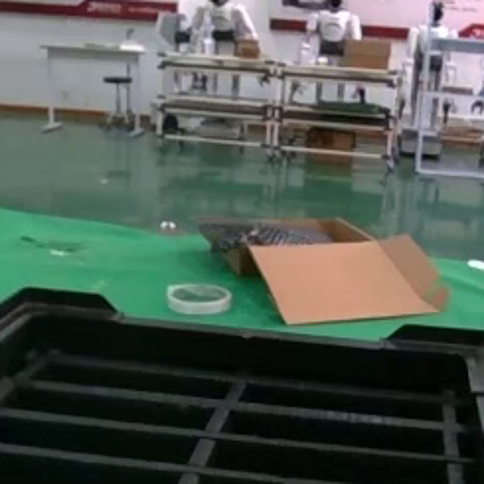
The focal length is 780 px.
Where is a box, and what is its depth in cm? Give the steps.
Location: (352, 279)
Opposite edges: (236, 271), (437, 271)
Span in pixels = 437 − 236 = 201 px
True span ≈ 27.4 cm
Depth = focal length × true span ÷ span in pixels = 780 × 27.4 ÷ 201 = 106.3 cm
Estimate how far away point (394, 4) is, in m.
6.320
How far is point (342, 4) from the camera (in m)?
6.355
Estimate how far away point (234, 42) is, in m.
6.017
